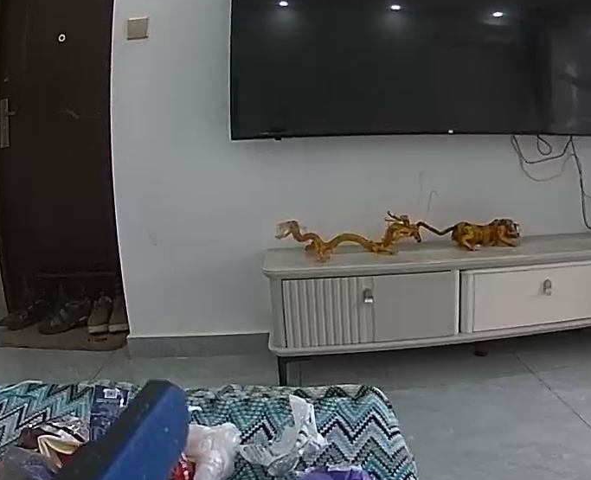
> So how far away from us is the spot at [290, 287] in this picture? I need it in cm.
169.3 cm
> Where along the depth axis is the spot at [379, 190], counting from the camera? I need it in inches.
75.2 in
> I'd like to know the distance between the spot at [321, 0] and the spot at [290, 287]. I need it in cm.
99.6 cm
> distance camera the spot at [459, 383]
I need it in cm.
165.6 cm
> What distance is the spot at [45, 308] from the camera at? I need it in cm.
252.2 cm
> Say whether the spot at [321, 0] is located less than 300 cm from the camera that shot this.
yes
